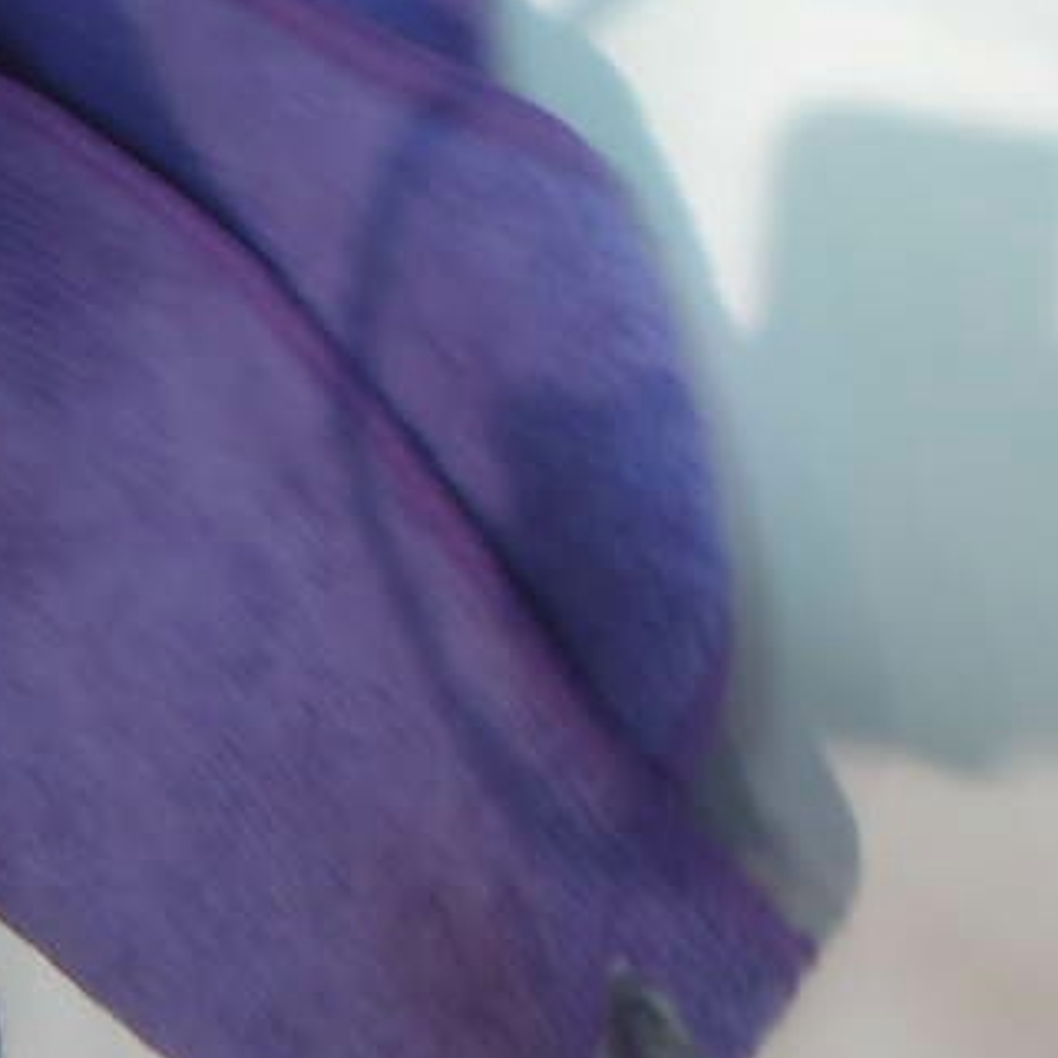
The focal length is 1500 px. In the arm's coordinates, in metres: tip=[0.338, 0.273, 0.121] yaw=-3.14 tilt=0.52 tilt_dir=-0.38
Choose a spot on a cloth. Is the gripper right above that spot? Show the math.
Cloth: pixel (203, 447)
Going straight down, the gripper lands at: (667, 593)
Error right in the image ~ -0.057 m
Error up in the image ~ 0.003 m
Image right, in the arm's axes = (cos(yaw), sin(yaw)) = (cos(-3.14), sin(-3.14)) = (-1.000, -0.002)
Image up, in the arm's axes = (-sin(yaw), cos(yaw)) = (0.002, -1.000)
Move = error right * image right + error up * image up = -0.057 * (-1.000, -0.002) + 0.003 * (0.002, -1.000) = (0.057, -0.003) m
Goal = tip + move = (0.338, 0.273) + (0.057, -0.003) = (0.395, 0.270) m
Length of the move = sqrt(0.057**2 + (-0.003)**2) = 0.057 m
Lined up (within 0.02 m)? 0.057 >= 0.02, so no
